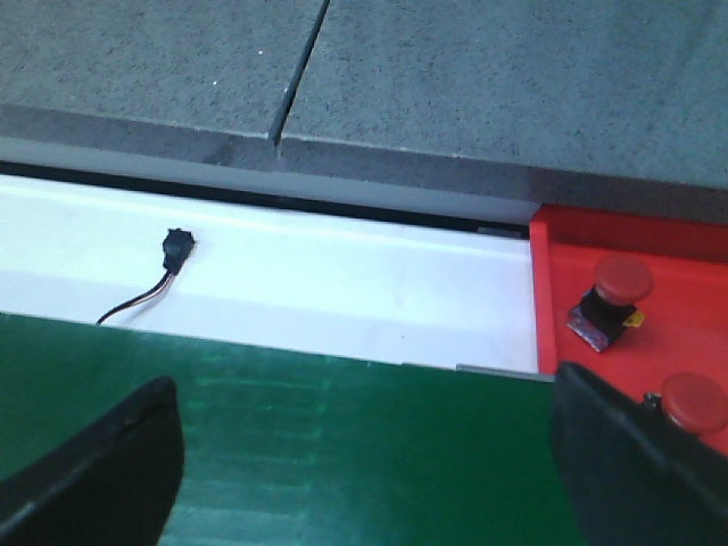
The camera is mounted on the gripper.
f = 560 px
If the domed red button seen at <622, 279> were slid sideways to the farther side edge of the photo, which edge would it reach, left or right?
left
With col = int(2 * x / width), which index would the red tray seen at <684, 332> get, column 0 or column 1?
column 1
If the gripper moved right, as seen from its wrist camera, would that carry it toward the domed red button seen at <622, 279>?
yes
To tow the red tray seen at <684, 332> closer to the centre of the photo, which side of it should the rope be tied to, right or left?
left
